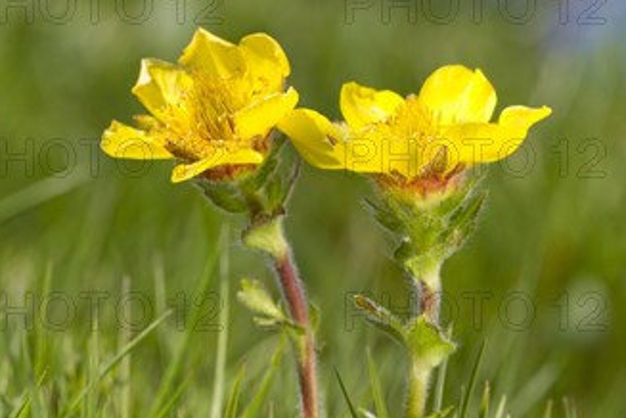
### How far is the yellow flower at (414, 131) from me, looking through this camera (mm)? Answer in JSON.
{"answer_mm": 277}

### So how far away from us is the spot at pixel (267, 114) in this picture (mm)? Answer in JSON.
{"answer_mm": 264}

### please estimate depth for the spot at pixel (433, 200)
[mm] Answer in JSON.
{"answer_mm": 267}

